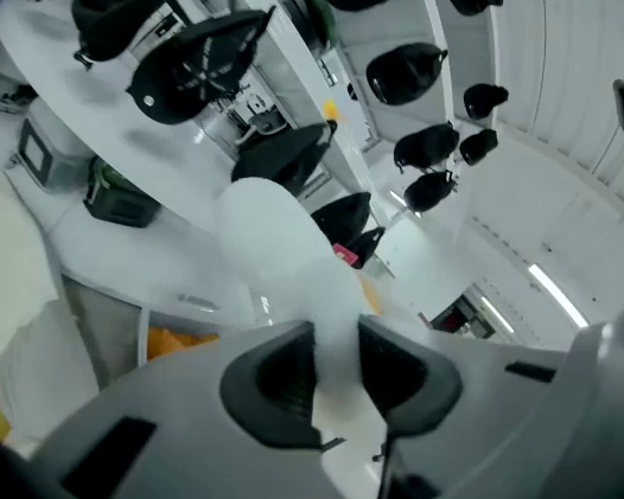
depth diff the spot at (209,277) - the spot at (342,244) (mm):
316
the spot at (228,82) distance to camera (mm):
204
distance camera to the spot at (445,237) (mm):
3669
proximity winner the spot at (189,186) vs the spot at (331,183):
spot at (189,186)
